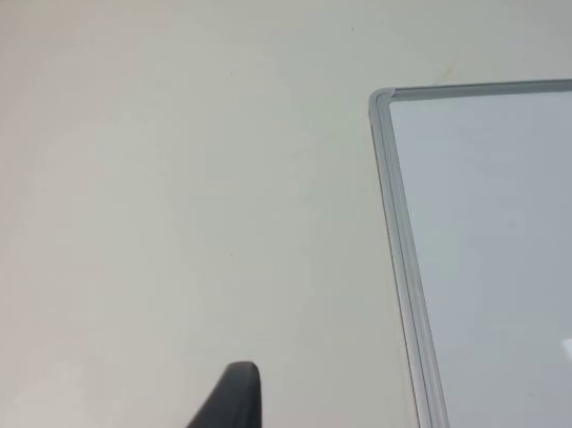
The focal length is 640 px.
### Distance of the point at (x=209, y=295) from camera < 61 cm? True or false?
True.

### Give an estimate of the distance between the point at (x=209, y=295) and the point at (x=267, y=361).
6.9 cm.

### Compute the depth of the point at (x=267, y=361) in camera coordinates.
43.1 cm.

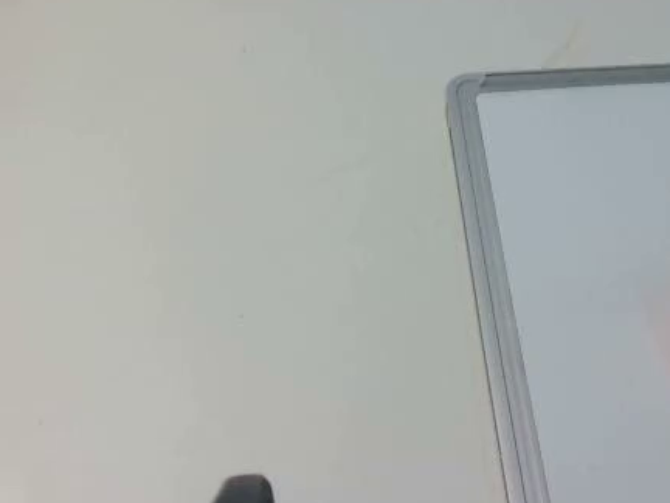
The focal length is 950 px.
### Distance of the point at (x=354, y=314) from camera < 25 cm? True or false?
False.

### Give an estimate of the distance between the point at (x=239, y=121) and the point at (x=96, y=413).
21.8 cm.

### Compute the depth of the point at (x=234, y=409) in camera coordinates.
45.5 cm.

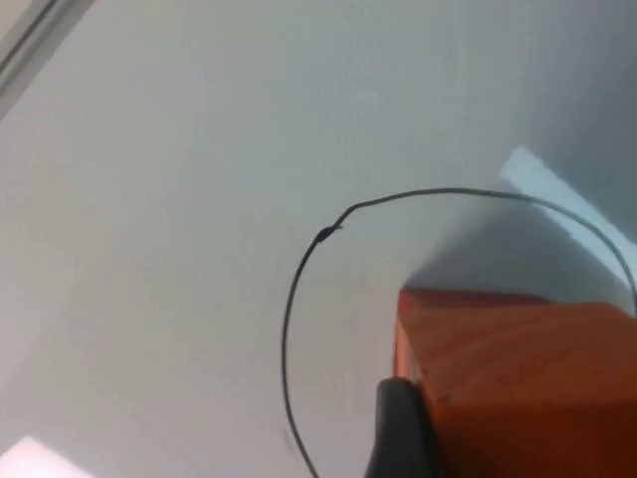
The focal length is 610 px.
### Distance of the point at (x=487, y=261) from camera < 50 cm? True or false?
True.

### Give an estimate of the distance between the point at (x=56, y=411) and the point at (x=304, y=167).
13.7 cm.

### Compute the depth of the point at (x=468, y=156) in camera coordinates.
23.2 cm.

